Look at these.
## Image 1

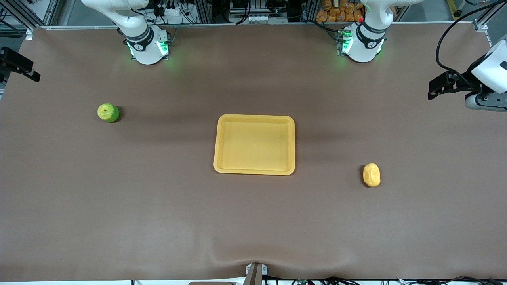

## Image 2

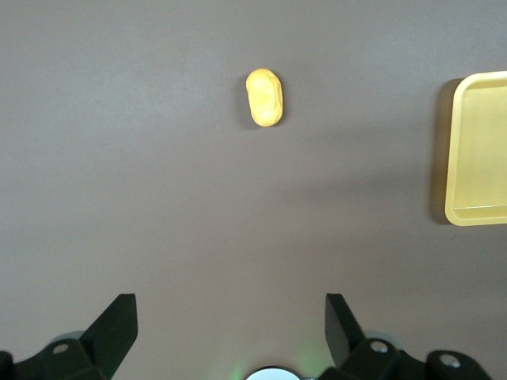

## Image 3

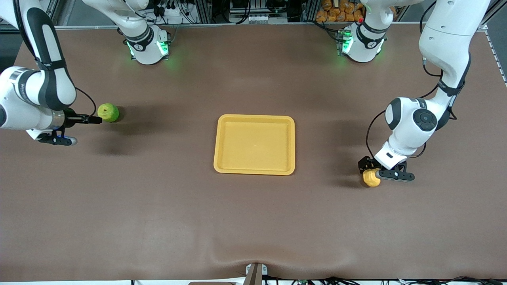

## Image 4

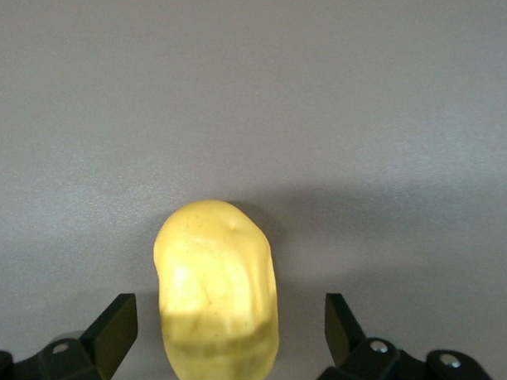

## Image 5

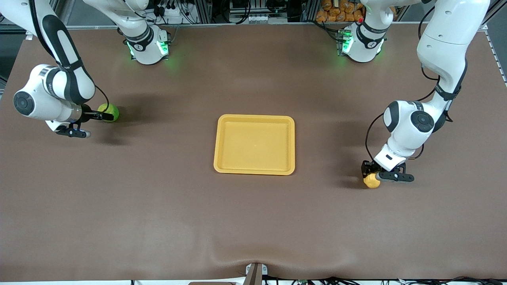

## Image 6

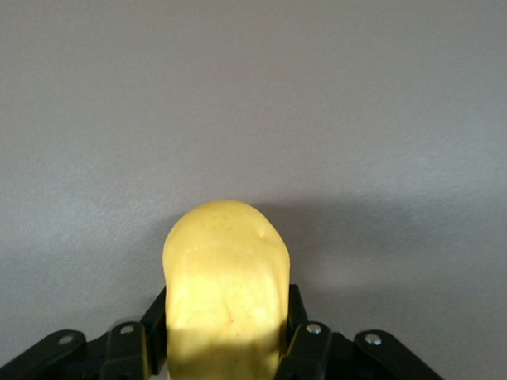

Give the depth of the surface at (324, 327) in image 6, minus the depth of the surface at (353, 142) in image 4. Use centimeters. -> -7.1 centimeters
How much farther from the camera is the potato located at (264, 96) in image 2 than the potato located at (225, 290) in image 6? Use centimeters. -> 39.5 centimeters
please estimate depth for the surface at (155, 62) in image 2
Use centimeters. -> 54.9 centimeters
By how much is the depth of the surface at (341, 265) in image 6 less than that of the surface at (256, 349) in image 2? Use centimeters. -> 49.2 centimeters
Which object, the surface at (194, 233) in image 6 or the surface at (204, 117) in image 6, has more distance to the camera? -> the surface at (204, 117) in image 6
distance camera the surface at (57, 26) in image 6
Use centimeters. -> 17.9 centimeters
